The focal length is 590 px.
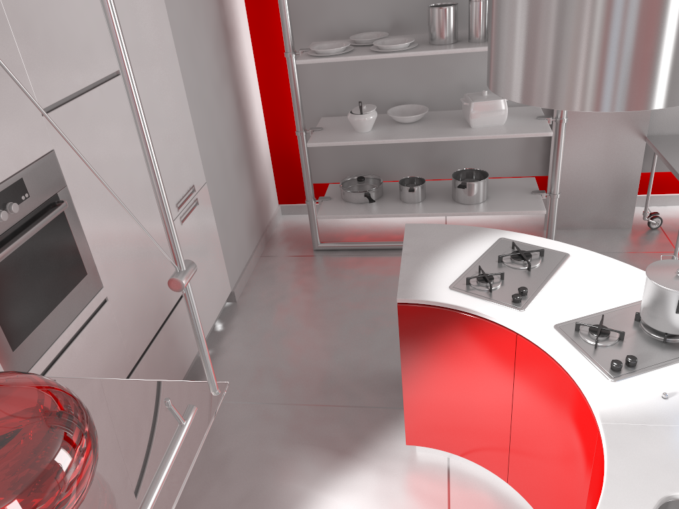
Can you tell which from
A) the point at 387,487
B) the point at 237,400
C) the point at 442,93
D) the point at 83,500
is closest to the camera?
the point at 83,500

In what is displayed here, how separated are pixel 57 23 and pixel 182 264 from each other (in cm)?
191

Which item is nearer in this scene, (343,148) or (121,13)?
(121,13)

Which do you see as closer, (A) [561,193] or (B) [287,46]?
(B) [287,46]

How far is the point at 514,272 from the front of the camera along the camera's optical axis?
226 centimetres

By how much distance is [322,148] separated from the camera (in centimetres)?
432

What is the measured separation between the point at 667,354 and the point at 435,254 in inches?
37.0

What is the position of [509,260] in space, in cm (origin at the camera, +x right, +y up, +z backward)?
(67, -2, -233)

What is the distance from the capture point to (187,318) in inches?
126

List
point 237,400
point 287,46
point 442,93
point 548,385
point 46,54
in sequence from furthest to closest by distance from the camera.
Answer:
1. point 442,93
2. point 287,46
3. point 237,400
4. point 46,54
5. point 548,385

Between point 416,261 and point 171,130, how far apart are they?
1.48 m

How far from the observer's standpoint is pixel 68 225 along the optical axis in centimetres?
220

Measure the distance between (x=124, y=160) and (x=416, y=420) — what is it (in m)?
1.70

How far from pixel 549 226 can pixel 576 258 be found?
5.78ft

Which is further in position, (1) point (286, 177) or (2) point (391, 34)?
(1) point (286, 177)

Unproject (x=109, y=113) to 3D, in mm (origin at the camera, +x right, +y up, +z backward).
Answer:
(-967, 591, -2467)

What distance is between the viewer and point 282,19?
11.7 ft

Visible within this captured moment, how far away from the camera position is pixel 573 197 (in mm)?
4145

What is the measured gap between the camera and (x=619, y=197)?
161 inches

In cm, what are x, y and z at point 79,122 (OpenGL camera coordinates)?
(-100, 51, -227)

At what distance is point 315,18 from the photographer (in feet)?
12.7

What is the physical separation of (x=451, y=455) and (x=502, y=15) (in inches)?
73.1

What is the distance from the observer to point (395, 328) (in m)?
3.48
